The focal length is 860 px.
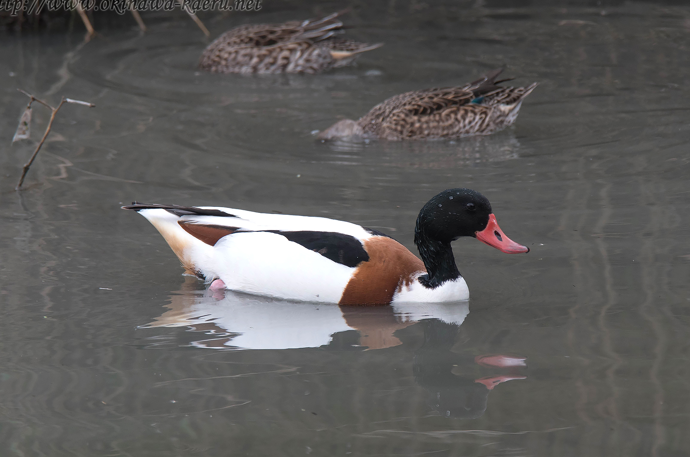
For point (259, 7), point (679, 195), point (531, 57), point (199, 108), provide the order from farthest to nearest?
point (259, 7) → point (531, 57) → point (199, 108) → point (679, 195)

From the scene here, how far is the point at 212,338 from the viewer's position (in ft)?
15.2

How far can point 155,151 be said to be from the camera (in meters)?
7.90

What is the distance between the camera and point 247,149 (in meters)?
8.01

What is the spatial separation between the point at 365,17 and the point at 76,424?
35.0 ft

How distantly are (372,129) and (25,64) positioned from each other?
509 cm

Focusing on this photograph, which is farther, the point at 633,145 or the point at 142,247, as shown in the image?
the point at 633,145

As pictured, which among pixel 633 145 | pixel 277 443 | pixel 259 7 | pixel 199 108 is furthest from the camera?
pixel 259 7

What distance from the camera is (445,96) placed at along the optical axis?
8.67 metres

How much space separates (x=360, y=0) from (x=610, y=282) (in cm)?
1019

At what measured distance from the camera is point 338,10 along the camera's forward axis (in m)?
13.8

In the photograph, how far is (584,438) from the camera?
3.65 meters

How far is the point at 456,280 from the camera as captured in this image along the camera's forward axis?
5.01 meters

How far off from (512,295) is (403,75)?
6.03 m

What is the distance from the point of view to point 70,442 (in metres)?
3.66

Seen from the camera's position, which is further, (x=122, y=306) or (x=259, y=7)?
(x=259, y=7)

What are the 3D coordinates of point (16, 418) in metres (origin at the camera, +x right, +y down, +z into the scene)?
(-1.47, 0.85, 3.85)

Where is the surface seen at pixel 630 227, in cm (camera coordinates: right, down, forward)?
(201, 0, 604)

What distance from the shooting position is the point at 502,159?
7813mm

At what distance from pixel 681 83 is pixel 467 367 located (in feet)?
21.8

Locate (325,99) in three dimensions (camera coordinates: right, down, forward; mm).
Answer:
(-227, -1483, 9891)

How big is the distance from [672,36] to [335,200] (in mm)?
6902

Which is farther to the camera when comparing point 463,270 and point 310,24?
point 310,24
